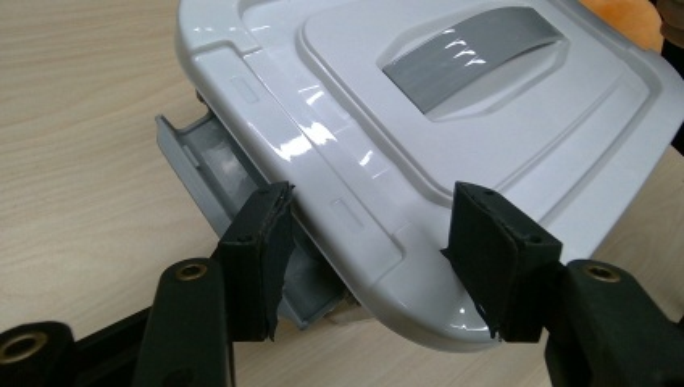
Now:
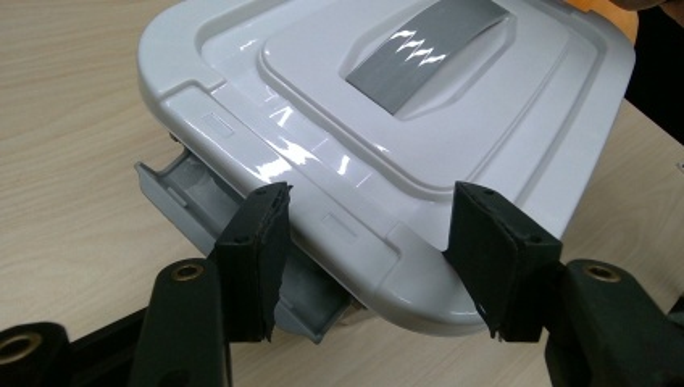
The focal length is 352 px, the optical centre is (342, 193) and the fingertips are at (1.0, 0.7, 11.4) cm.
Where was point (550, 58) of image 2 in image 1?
[599, 89]
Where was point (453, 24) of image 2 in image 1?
[503, 35]
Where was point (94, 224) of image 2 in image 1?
[117, 217]
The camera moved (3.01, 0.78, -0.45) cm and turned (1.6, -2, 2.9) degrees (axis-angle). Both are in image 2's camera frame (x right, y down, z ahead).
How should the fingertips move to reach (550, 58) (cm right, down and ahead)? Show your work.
In image 1: (599, 89)
Lens distortion: small
Without the rotation = (599, 89) rotated by (-1.6, 2, -2.9) degrees = (611, 84)
Disparity in x = 611 - 550 = 61 px
Pixels from centre = 611 - 342 = 269 px
Depth = (focal length · move right - pixels from centre · move ahead) / disparity = (352 · 3.01 - 269 · (-0.45)) / 61 = (1059.52 - (-121.05)) / 61 = 1180.57 / 61 = 19.4 cm
Right of the camera ≈ 11.7 cm
Down from the camera ≈ -7.5 cm
From the fingertips = (right, down, depth) - fingertips = (11.7, -7.5, 19.4) - (1.0, 0.7, 11.4) = (10.7, -8.2, 8.0) cm
Between the fingers? no
